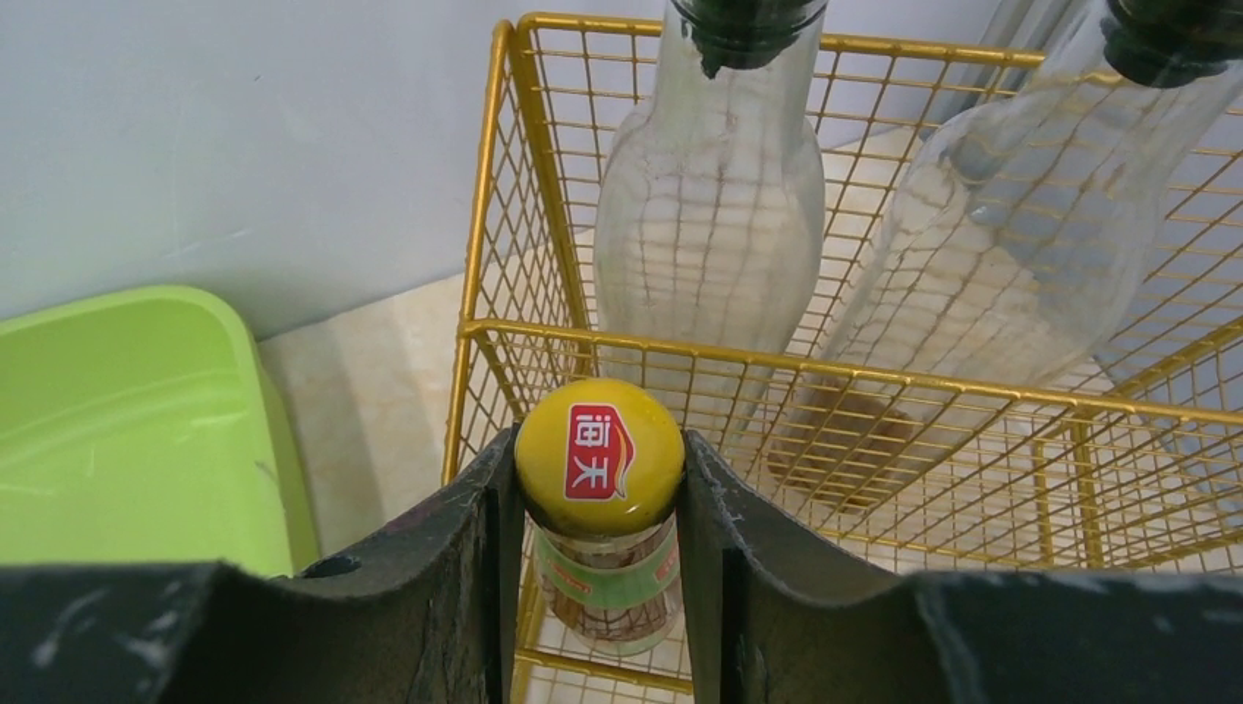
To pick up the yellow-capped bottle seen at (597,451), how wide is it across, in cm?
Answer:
That'd be about 2.7cm.
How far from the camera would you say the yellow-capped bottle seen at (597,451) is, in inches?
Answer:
I'd say 4.7in.
